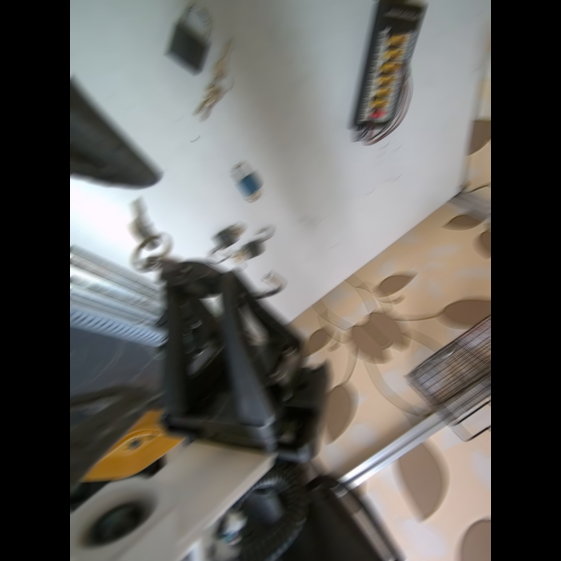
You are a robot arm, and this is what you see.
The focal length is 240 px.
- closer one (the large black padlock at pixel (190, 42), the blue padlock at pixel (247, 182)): the large black padlock
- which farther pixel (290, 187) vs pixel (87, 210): pixel (290, 187)
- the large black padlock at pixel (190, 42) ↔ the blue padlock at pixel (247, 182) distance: 6.3 inches
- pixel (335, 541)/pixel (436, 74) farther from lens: pixel (436, 74)
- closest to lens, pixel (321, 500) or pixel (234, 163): pixel (321, 500)
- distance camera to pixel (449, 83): 17.6 inches
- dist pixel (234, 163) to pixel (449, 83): 16.3 inches
